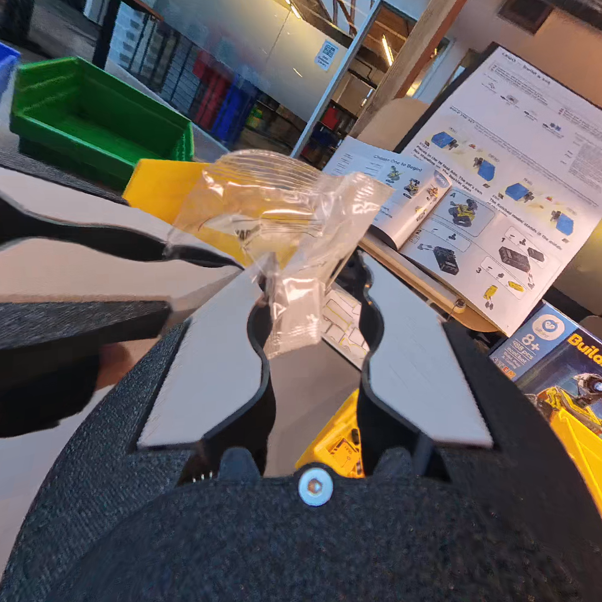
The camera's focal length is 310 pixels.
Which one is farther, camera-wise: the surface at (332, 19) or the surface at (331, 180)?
That would be the surface at (332, 19).
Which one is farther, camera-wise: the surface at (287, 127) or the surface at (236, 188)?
That would be the surface at (287, 127).
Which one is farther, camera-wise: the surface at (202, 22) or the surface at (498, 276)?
That would be the surface at (202, 22).
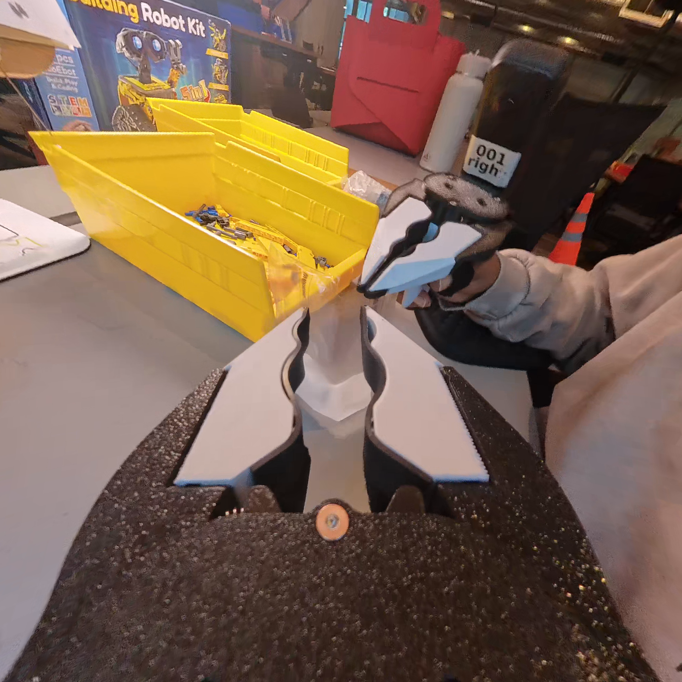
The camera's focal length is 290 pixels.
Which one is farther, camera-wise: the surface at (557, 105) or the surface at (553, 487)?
That would be the surface at (557, 105).
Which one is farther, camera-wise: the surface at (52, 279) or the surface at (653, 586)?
That would be the surface at (52, 279).
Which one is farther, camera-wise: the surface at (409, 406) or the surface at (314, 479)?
That would be the surface at (314, 479).
